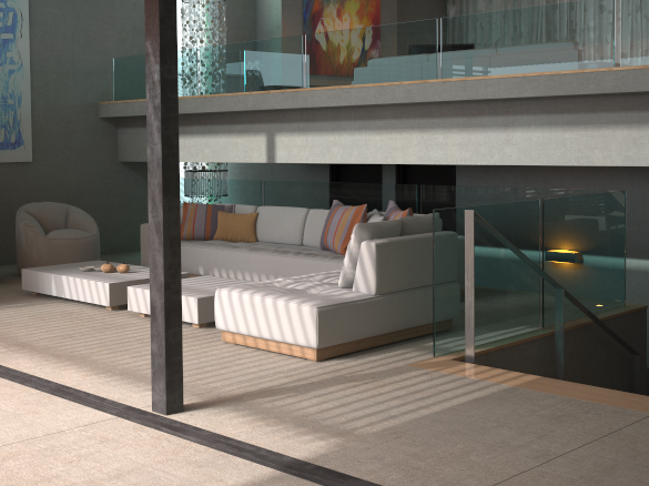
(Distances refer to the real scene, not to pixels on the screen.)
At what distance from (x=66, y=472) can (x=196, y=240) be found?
608 cm

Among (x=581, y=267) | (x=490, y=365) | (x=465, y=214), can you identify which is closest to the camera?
(x=465, y=214)

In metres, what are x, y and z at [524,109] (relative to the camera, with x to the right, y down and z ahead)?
(1.71, -1.15, 8.58)

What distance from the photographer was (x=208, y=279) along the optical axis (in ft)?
28.0

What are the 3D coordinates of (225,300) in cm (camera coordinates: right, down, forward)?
(-70, 40, 693)

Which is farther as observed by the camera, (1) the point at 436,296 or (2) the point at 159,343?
(1) the point at 436,296

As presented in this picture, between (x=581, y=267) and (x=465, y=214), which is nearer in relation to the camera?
(x=465, y=214)

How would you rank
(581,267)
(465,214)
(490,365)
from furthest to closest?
(581,267) → (490,365) → (465,214)

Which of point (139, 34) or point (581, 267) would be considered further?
point (139, 34)

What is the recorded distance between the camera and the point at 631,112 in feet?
26.1

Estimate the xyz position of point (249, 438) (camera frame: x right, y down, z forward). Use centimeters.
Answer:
(-37, 95, 482)

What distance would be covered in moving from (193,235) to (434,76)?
3.04 metres

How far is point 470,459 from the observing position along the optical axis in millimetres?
4560

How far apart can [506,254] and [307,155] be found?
357 centimetres

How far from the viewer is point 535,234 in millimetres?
7500

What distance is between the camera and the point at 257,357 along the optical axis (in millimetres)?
6586

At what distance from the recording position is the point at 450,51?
29.3ft

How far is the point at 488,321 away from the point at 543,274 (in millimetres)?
531

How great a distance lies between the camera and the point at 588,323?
7.94 metres

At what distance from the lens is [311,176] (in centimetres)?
1258

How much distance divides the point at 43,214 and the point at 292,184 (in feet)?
9.27

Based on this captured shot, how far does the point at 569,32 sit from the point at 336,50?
2511 millimetres

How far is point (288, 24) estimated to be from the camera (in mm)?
14025
